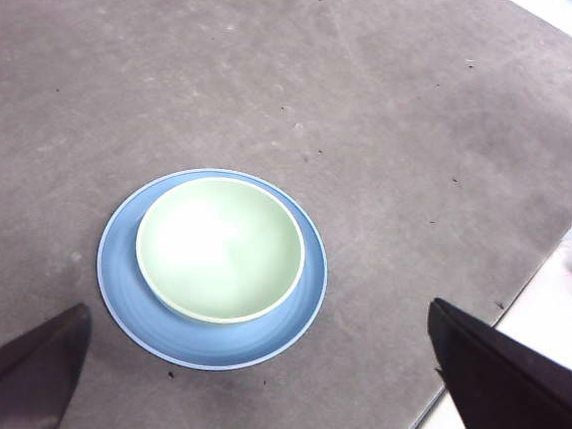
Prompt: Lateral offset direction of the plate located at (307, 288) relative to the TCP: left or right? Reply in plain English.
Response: The lateral correction needed for the plate located at (307, 288) is to the right.

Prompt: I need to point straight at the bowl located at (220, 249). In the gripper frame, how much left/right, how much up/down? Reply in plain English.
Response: The in-plane displacement from the gripper axis to the bowl located at (220, 249) amounts to 4.0 cm to the left and 12.1 cm down.

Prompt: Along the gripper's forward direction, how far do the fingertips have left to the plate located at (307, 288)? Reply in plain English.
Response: In the pointing direction, the distance still to close between the jaws and the plate located at (307, 288) is 25.6 cm.

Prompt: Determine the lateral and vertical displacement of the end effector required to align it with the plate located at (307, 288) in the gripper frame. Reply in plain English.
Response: Aligning the claw with the plate located at (307, 288) in gripper coordinates takes 4.0 cm to the right and 14.6 cm down.

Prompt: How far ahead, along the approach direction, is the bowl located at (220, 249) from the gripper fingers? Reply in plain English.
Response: In the gripper's forward direction, the gap from the tips to the bowl located at (220, 249) measures 28.5 cm.

